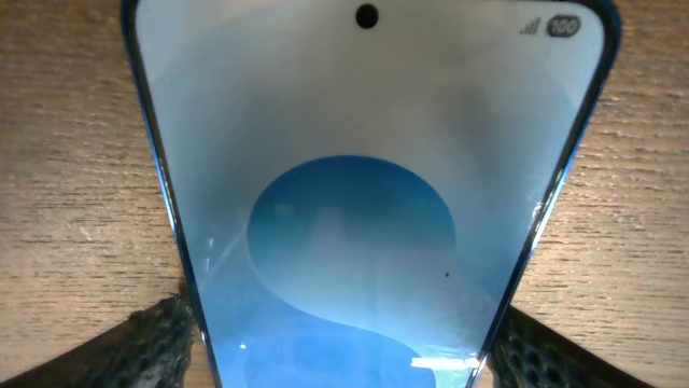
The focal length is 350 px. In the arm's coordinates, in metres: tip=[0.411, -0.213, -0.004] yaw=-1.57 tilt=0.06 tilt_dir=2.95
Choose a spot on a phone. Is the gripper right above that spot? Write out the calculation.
Phone: pixel (367, 124)
Going straight down, the gripper lands at: (341, 318)
Error right in the picture ≈ 0.004 m
Error up in the picture ≈ 0.056 m
Picture right, in the arm's axes = (cos(yaw), sin(yaw)) = (cos(-1.57), sin(-1.57)) = (0.001, -1.000)
Picture up, in the arm's axes = (-sin(yaw), cos(yaw)) = (1.000, 0.001)
Move = error right × picture right + error up × picture up = 0.004 × (0.001, -1.000) + 0.056 × (1.000, 0.001) = (0.056, -0.004) m
Target = tip + move = (0.411, -0.213) + (0.056, -0.004) = (0.467, -0.217) m
Distance to move = √(0.056² + (-0.004)²) = 0.056 m
Lined up (within 0.02 m)? 0.056 ≥ 0.02, so no
